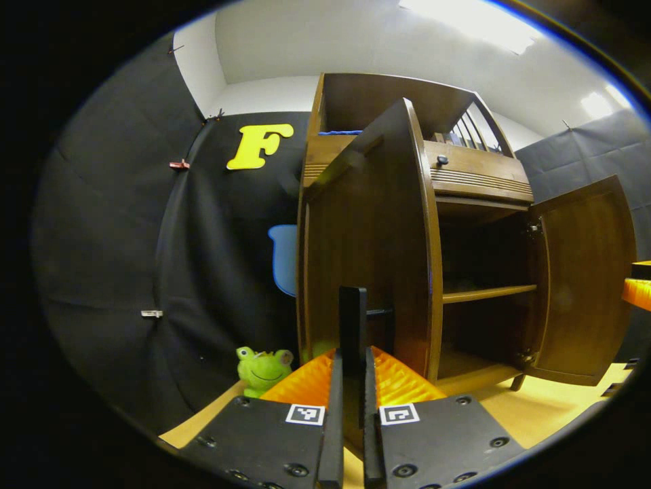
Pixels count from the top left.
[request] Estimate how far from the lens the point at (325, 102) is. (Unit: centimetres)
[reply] About 70.0cm
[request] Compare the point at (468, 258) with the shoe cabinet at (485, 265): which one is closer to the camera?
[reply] The shoe cabinet at (485, 265)
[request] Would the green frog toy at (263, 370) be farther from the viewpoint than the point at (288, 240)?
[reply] No
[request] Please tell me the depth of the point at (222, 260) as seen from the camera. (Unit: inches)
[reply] About 32.2in
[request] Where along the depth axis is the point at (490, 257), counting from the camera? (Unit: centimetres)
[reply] About 56.8cm
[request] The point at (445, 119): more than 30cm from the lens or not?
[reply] Yes
